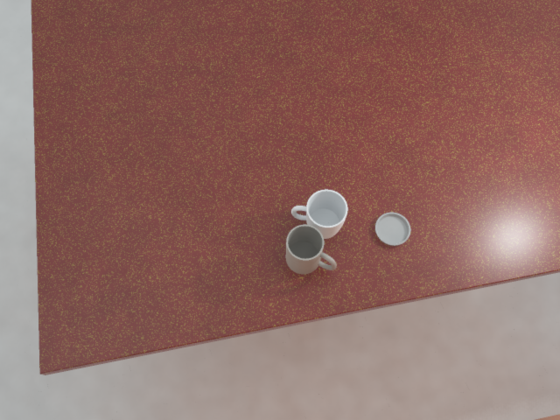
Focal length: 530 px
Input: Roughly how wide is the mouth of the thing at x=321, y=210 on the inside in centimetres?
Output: 7.6 cm
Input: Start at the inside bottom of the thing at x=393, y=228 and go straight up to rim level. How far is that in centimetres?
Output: 0.8 cm
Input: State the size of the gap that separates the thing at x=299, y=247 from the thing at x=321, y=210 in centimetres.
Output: 1.0 cm
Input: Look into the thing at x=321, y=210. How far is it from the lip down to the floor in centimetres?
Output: 8.0 cm
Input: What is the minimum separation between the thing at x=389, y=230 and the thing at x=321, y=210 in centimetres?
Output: 7.2 cm
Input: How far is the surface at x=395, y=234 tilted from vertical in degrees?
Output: 90°
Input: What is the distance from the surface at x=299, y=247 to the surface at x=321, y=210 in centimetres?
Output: 9.5 cm
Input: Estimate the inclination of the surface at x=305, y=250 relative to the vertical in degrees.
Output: 90°
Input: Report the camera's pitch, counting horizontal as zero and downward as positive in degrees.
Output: 68°
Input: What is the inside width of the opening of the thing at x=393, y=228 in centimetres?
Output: 6.8 cm
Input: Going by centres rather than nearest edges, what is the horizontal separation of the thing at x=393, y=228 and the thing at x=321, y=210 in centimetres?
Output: 14.6 cm
